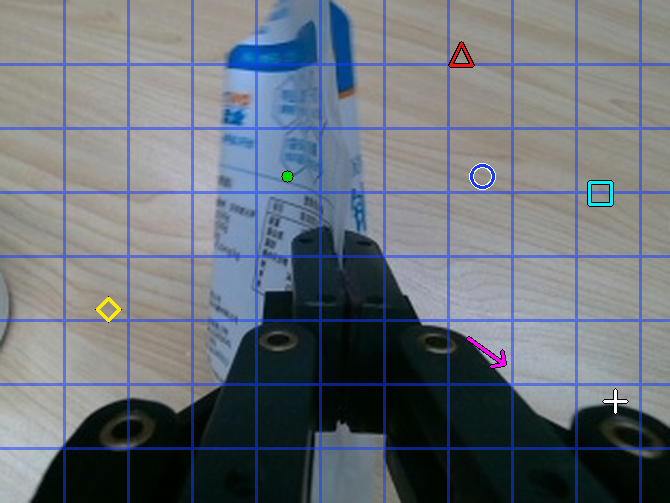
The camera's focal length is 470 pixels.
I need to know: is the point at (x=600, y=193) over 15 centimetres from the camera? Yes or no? Yes
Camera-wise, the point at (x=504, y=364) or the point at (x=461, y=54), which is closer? point at (x=504, y=364)
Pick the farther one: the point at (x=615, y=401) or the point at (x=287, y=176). point at (x=615, y=401)
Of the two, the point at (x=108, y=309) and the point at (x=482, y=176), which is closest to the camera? point at (x=108, y=309)
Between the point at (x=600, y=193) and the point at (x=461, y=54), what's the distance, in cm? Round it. 11
